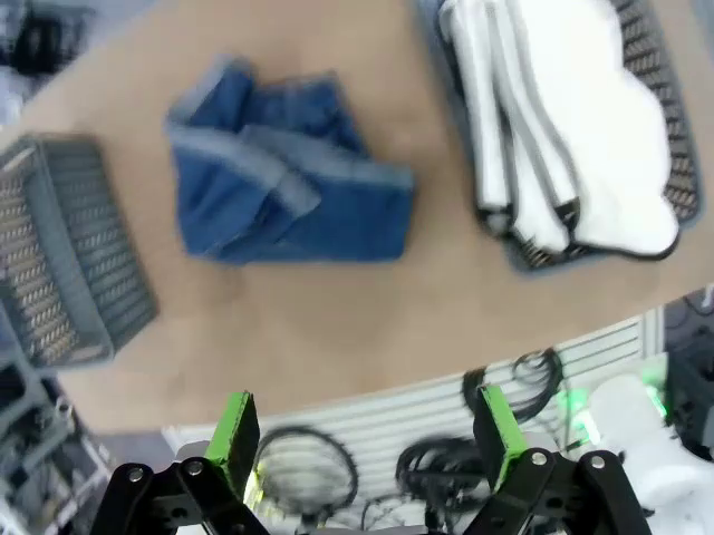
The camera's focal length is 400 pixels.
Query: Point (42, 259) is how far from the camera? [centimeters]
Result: 51.8 cm.
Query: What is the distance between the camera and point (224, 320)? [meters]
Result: 0.511 m.
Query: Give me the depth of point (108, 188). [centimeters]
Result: 46.4 cm.
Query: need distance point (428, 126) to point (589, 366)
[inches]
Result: 20.2 in.
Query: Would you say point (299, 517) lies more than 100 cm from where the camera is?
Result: No.
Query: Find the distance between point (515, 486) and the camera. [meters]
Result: 0.080 m.
